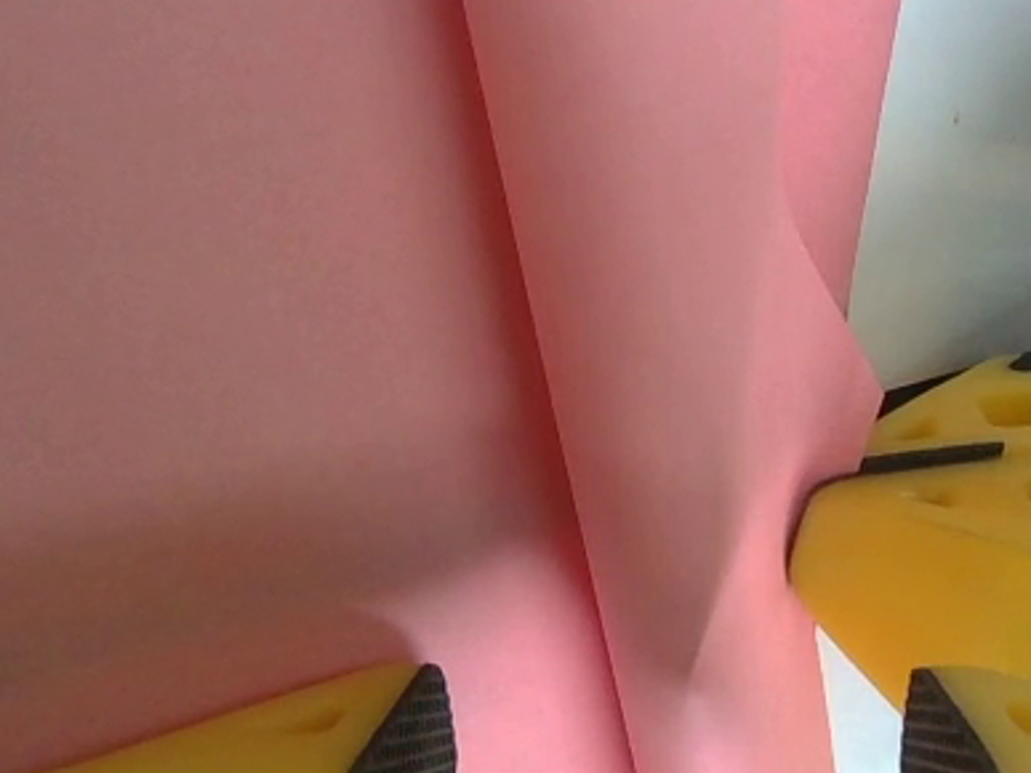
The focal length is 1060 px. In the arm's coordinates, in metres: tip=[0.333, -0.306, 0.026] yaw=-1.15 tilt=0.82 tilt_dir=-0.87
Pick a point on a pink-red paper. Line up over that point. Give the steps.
Pink-red paper: at (414, 49)
Spot straight below the gripper: (552, 640)
Offset right in the picture ≈ -0.012 m
Offset up in the picture ≈ 0.057 m
Picture right, in the arm's axes = (cos(yaw), sin(yaw)) = (cos(-1.15), sin(-1.15)) = (0.408, -0.913)
Picture up, in the arm's axes = (-sin(yaw), cos(yaw)) = (0.913, 0.408)
Move = offset right × picture right + offset up × picture up = -0.012 × (0.408, -0.913) + 0.057 × (0.913, 0.408) = (0.047, 0.034) m
Goal = tip + move = (0.333, -0.306) + (0.047, 0.034) = (0.380, -0.272) m
Distance to move = √(0.047² + 0.034²) = 0.058 m
Lined up to begin with (within 0.02 m)? 0.058 ≥ 0.02, so no
